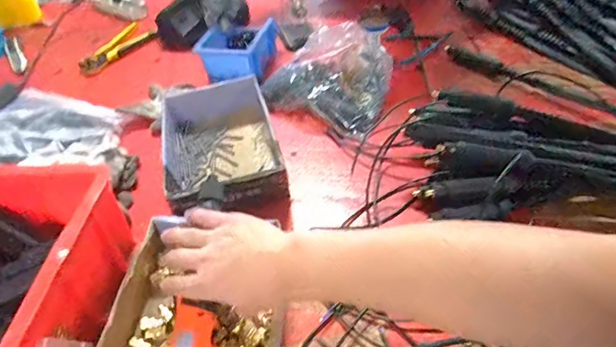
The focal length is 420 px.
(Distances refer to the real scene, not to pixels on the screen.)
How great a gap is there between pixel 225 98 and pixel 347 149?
236 mm

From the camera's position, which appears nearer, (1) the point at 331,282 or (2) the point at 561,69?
(1) the point at 331,282

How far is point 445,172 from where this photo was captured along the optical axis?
615 mm

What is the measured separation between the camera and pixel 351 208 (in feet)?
2.00

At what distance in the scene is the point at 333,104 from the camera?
0.71 meters

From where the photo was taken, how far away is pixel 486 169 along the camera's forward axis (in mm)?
579

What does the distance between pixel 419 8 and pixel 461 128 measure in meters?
0.56

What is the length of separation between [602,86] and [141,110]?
0.85 m

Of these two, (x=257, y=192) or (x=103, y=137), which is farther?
(x=103, y=137)

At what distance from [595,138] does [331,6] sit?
0.79m

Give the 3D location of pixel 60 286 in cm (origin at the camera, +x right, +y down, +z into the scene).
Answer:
(-24.6, 11.2, 41.0)

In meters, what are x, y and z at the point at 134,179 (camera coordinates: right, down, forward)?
(-0.278, 0.010, 0.664)

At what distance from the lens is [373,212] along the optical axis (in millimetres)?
597

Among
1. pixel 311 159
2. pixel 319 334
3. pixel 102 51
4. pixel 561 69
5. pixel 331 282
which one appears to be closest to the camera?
pixel 331 282

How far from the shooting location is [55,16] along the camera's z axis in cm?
109.5

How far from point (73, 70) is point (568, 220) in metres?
0.99

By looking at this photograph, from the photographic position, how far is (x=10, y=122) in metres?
0.69

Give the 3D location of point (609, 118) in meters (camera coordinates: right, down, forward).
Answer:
(0.479, -0.088, 0.672)

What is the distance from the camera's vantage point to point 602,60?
0.79 metres

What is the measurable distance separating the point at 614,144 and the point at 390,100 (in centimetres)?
38.1

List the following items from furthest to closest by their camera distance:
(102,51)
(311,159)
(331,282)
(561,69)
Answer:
(102,51)
(561,69)
(311,159)
(331,282)

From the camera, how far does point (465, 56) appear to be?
0.82 meters

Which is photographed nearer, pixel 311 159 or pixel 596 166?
pixel 596 166
